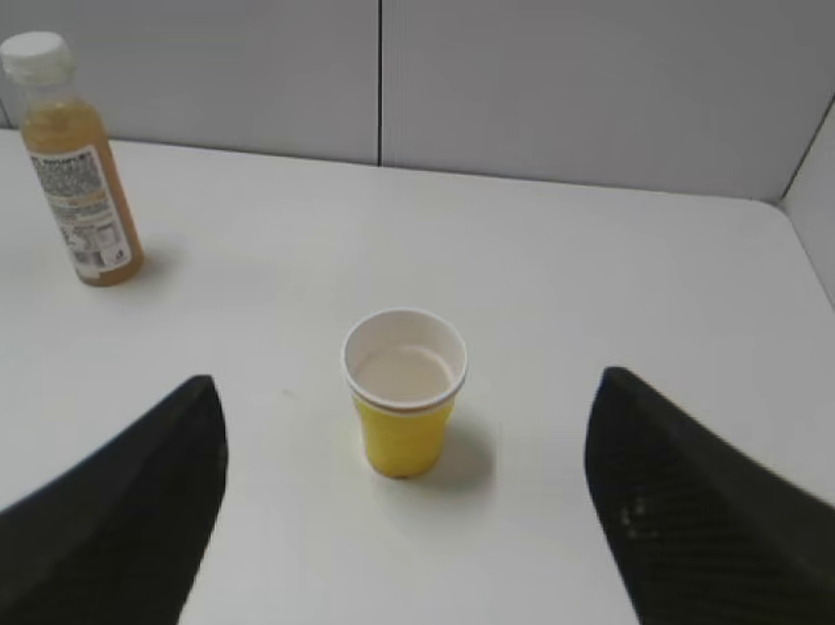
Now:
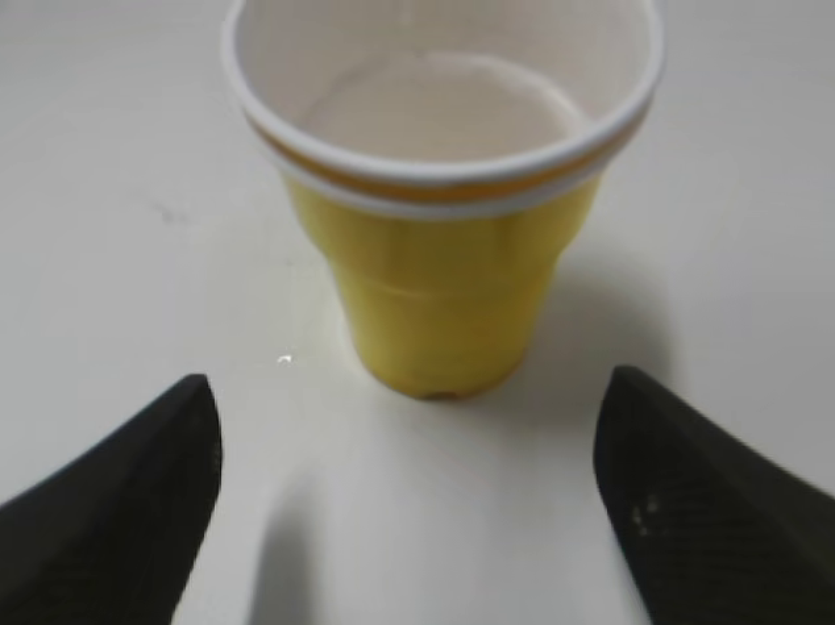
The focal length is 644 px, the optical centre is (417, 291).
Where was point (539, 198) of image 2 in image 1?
[430, 411]
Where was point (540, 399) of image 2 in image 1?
[441, 478]
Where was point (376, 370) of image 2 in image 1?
[375, 465]
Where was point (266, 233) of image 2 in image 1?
[325, 404]
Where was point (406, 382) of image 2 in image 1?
[388, 470]
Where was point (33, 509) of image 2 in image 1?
on the gripper
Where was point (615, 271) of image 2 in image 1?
[477, 425]
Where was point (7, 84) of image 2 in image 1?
[192, 322]
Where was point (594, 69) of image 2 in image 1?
[454, 362]
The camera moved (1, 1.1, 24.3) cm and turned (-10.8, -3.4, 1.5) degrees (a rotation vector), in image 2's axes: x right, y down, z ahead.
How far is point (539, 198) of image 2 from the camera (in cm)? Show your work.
Match in image 1: (430, 411)
Lens distortion: small
With the camera's turn undone = (430, 411) rotated by (10.8, 3.4, -1.5) degrees = (469, 288)
Parallax in y = 288 - 198 = 90 px
Pixels from centre = 288 - 291 = -3 px
Depth = (focal length * move down - pixels from centre * move ahead) / parallax = (644 * 1.1 - (-3) * 24.3) / 90 = (708.4 - (-72.9)) / 90 = 781.3 / 90 = 8.7 cm
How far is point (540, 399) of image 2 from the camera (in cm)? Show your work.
Match in image 1: (441, 478)
Lens distortion: small
With the camera's turn undone = (441, 478) rotated by (10.8, 3.4, -1.5) degrees = (481, 351)
Parallax in x = 481 - 540 = -59 px
Pixels from centre = 481 - 417 = 64 px
Depth = (focal length * move right - pixels from centre * move ahead) / parallax = (644 * 1 - 64 * 24.3) / (-59) = (644 - 1555.2) / (-59) = -911.2 / (-59) = 15.4 cm
